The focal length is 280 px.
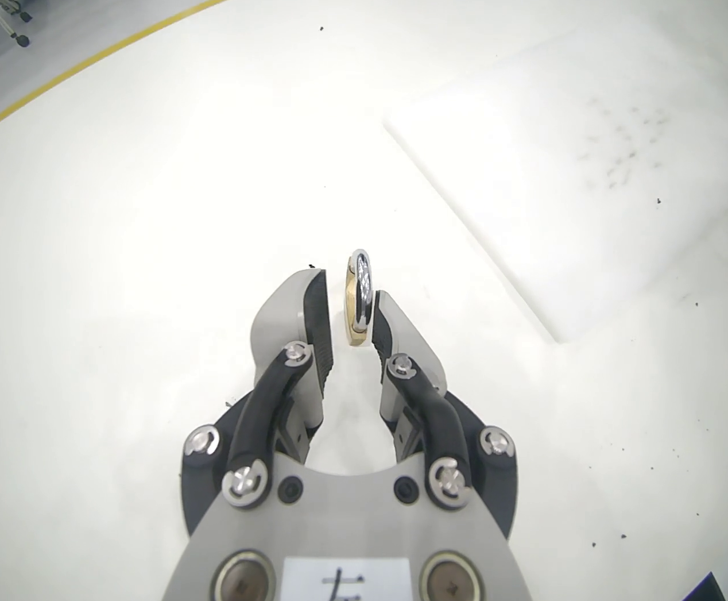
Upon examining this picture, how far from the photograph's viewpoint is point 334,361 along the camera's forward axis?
169 millimetres

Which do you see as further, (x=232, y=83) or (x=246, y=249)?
(x=232, y=83)

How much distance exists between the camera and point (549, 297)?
0.586 ft

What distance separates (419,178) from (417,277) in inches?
2.85

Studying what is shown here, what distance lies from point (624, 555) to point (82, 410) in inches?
13.90

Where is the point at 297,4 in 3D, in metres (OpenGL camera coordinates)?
(-0.062, 0.275, -0.233)

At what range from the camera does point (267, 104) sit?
0.21 meters

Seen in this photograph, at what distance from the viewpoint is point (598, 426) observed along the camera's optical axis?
164 mm

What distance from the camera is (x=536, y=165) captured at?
0.20 m

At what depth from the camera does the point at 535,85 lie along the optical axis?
0.21m

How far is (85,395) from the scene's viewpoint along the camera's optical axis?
0.16 m

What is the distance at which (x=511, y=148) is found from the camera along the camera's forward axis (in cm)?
20.0

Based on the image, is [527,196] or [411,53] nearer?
[527,196]

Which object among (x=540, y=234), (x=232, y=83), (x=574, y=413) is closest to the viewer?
(x=574, y=413)

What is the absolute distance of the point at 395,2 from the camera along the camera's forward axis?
234mm

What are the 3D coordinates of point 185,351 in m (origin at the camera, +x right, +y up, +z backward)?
(-0.114, -0.033, -0.168)

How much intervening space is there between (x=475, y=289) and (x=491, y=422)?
0.08 metres

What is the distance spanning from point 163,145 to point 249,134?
0.07 m

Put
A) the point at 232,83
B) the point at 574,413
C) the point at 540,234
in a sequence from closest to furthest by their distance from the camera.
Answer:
1. the point at 574,413
2. the point at 540,234
3. the point at 232,83

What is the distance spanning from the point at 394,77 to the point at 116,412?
31.3 centimetres

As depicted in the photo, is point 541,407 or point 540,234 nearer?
point 541,407

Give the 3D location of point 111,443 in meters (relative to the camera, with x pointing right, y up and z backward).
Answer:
(-0.158, -0.090, -0.156)

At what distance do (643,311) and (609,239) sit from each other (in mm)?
53
